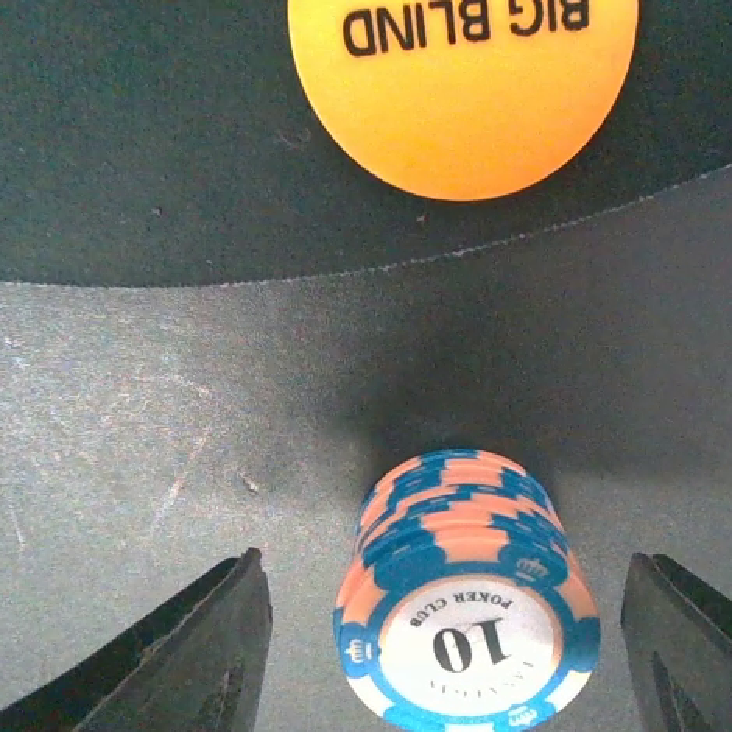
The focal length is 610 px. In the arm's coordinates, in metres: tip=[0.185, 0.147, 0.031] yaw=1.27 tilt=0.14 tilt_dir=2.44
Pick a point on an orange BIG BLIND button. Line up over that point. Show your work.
Orange BIG BLIND button: pixel (461, 100)
Going straight down, the gripper lands at: (447, 587)
Error right in the image ≈ 0.003 m
Error up in the image ≈ 0.071 m
Image right, in the arm's axes = (cos(yaw), sin(yaw)) = (cos(1.27), sin(1.27)) = (0.296, 0.955)
Image up, in the arm's axes = (-sin(yaw), cos(yaw)) = (-0.955, 0.296)
Move = error right × image right + error up × image up = 0.003 × (0.296, 0.955) + 0.071 × (-0.955, 0.296) = (-0.067, 0.024) m
Goal = tip + move = (0.185, 0.147) + (-0.067, 0.024) = (0.118, 0.171) m
Distance to move = √((-0.067)² + 0.024²) = 0.071 m
Lined up before moving (within 0.02 m)? 0.071 ≥ 0.02, so no
